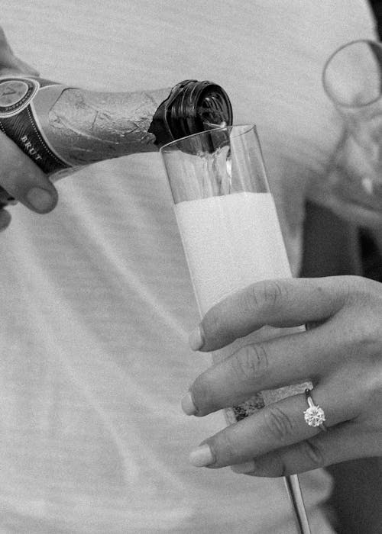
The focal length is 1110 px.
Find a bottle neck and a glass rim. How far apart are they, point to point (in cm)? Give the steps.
Bottle neck: at (191, 110), depth ≈ 52.3 cm
Glass rim: at (206, 131), depth ≈ 50.9 cm
Gap in the image plane ≈ 1.3 cm
Depth gap = 52.3 - 50.9 = 1.4 cm
Total distance = sqrt(gap in the image plane^2 + depth gap^2) = sqrt(1.3^2 + 1.4^2) = 1.9 cm
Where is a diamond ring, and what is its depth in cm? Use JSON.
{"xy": [314, 413], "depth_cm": 50.0}
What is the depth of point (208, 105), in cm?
52.8
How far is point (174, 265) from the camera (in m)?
0.69
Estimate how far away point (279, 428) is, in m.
0.50
